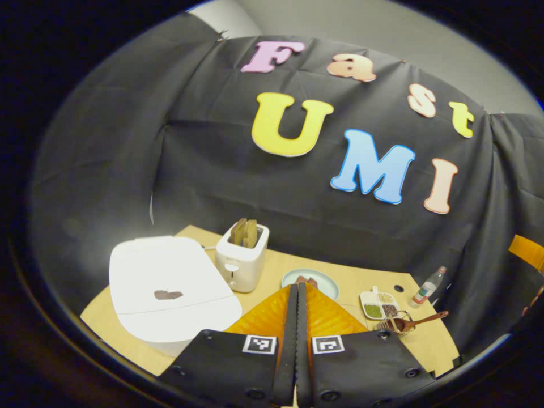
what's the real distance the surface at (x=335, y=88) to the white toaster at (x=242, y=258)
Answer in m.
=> Roughly 0.876 m.
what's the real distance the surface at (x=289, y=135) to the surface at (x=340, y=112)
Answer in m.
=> Roughly 0.264 m.
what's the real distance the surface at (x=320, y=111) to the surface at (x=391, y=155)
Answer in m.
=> Roughly 0.387 m.
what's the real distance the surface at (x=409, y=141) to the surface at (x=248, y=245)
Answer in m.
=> Roughly 0.839 m.
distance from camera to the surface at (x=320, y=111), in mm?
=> Roughly 684 mm.
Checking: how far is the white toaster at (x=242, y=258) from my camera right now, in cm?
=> Roughly 50.5 cm.
